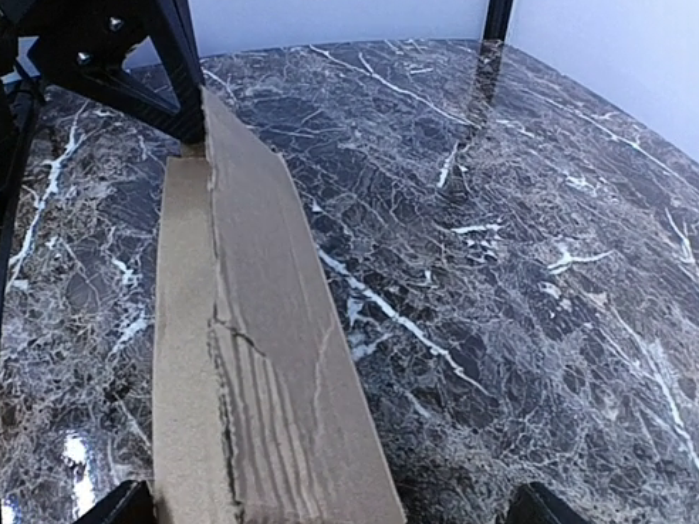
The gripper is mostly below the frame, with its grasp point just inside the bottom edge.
Find the depth of the cardboard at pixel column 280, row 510.
a. 7.6cm
b. 21.6cm
c. 12.8cm
d. 4.5cm
a.
How big is the sideways gap from the hand to the cardboard, and which way?
0.9cm left
Which direction, up or down in its own view, must the hand go to point right at the cardboard?
a. down
b. up
b.
